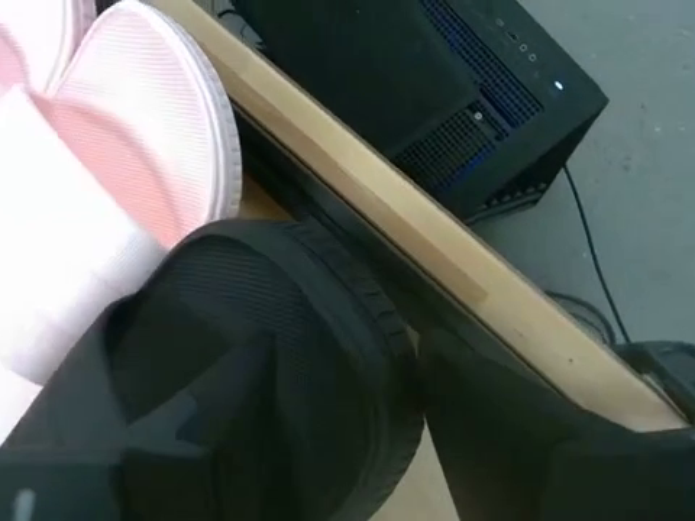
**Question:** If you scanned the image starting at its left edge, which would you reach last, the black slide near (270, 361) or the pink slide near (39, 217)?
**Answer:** the black slide

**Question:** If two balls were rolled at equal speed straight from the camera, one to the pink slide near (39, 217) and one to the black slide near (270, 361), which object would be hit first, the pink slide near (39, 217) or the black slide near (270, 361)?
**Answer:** the black slide

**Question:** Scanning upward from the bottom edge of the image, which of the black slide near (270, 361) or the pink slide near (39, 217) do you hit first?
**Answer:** the black slide

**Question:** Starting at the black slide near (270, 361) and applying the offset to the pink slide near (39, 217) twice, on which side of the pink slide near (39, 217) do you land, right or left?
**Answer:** left

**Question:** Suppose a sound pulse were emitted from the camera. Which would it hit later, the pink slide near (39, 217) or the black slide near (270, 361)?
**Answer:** the pink slide

